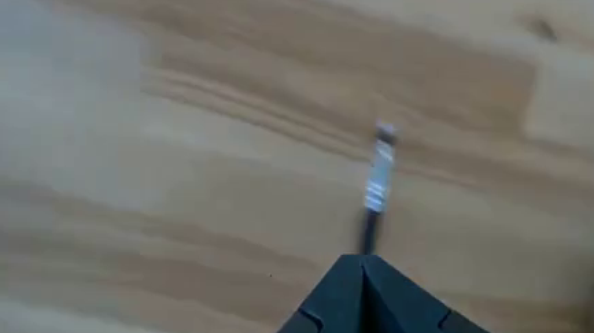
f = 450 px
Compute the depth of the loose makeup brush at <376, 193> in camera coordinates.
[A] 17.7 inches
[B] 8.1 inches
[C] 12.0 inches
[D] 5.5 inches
B
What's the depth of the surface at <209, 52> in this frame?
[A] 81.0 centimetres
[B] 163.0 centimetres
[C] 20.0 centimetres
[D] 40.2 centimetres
C
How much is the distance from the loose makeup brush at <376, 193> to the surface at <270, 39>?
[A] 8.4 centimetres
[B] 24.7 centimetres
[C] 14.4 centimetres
A
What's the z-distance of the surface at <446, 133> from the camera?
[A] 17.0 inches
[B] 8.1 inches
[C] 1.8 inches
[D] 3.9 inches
B
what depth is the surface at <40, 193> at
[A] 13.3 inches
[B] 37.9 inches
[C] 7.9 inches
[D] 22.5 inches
C
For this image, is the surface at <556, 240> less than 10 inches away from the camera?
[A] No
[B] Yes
B
